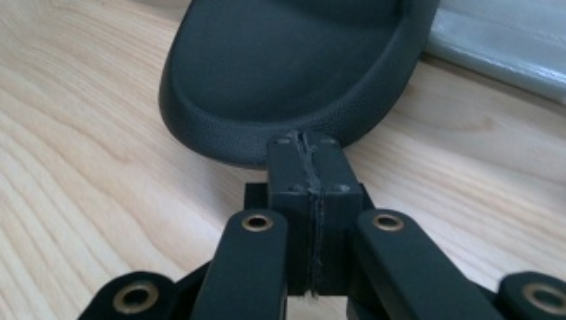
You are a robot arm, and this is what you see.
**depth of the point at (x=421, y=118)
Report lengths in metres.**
0.154 m

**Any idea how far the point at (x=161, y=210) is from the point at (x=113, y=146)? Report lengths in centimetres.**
4.5 cm

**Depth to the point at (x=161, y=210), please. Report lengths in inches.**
6.0 in

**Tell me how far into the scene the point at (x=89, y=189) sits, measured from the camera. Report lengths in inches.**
6.4 in

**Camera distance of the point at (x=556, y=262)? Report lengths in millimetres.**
122 mm

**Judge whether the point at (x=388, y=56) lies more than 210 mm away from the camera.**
No

